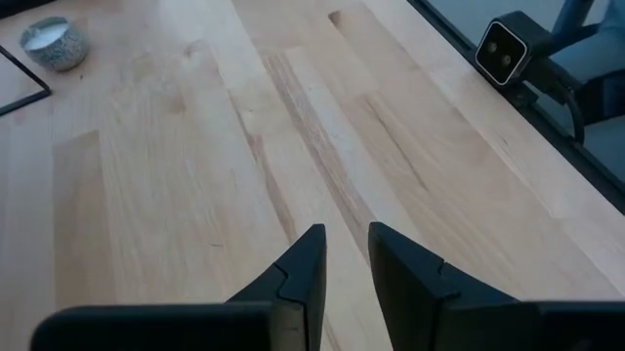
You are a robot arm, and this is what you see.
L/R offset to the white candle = Left by 321 millimeters
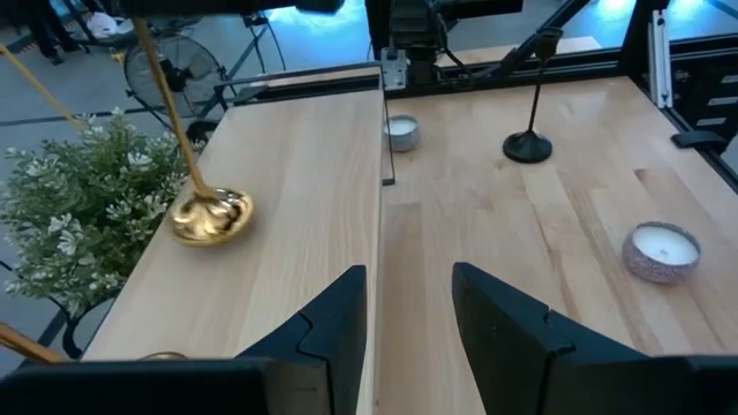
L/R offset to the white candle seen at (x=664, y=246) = Right by 285 millimeters
